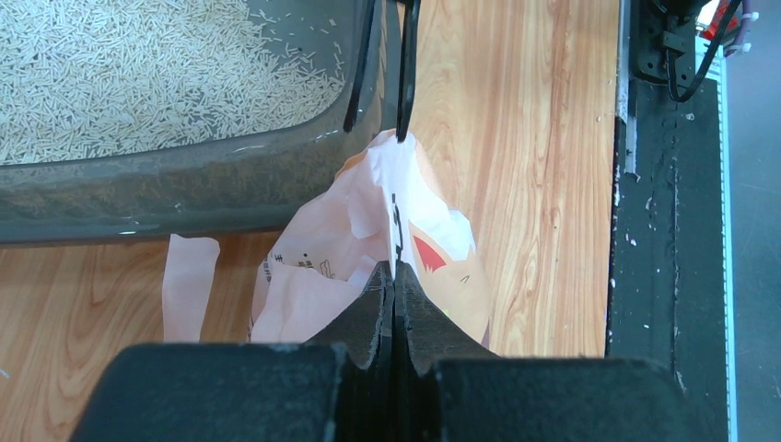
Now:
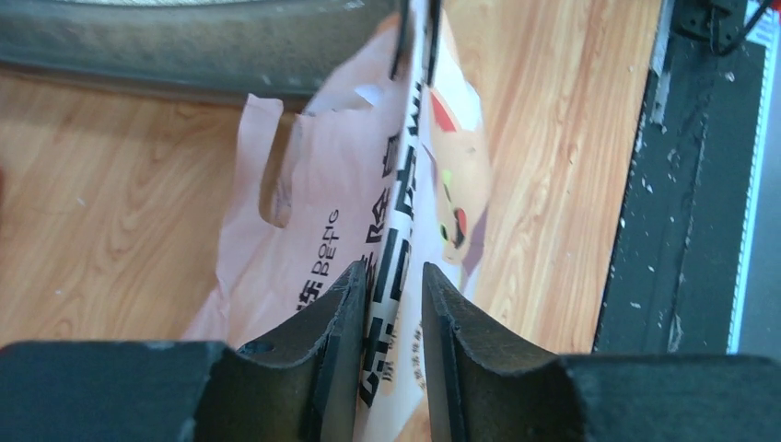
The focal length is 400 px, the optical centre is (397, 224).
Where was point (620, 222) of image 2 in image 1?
[610, 282]
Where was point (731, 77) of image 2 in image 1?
[691, 116]
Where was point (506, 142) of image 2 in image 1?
[488, 216]
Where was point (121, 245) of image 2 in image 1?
[63, 417]
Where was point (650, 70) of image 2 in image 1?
[617, 117]
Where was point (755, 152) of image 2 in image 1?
[723, 188]
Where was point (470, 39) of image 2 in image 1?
[436, 108]
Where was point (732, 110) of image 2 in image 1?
[697, 149]
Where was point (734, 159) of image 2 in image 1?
[705, 199]
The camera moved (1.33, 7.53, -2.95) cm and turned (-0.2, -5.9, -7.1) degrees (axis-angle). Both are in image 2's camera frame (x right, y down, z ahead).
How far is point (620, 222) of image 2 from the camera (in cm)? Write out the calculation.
Match in image 1: (610, 282)
Lens distortion: small
Corrected for the turn = (610, 282) rotated by (0.2, 5.9, 7.1) degrees = (656, 314)
Shift in y = 314 - 222 = 92 px
Pixels from centre = 314 - 224 = 90 px
Depth = (focal length · move down - pixels from centre · move ahead) / shift = (400 · 7.53 - 90 · (-2.95)) / 92 = (3012 - (-265.5)) / 92 = 3277.5 / 92 = 35.6 cm
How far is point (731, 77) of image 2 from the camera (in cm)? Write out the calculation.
Match in image 1: (691, 116)
Lens distortion: small
Corrected for the turn = (691, 116) rotated by (0.2, 5.9, 7.1) degrees = (773, 148)
Shift in y = 148 - 77 = 71 px
Pixels from centre = 148 - 224 = -76 px
Depth = (focal length · move down - pixels from centre · move ahead) / shift = (400 · 7.53 - (-76) · (-2.95)) / 71 = (3012 - 224.2) / 71 = 2787.8 / 71 = 39.3 cm
